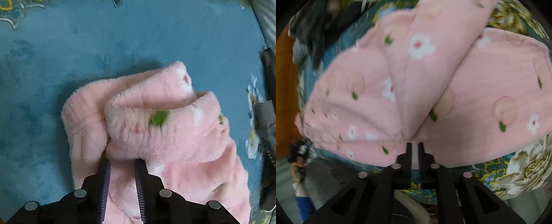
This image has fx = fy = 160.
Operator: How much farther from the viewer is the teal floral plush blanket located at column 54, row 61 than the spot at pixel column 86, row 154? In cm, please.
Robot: 2.7
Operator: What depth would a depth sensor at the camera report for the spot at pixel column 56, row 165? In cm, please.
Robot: 14.2
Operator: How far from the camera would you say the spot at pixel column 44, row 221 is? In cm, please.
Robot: 5.3
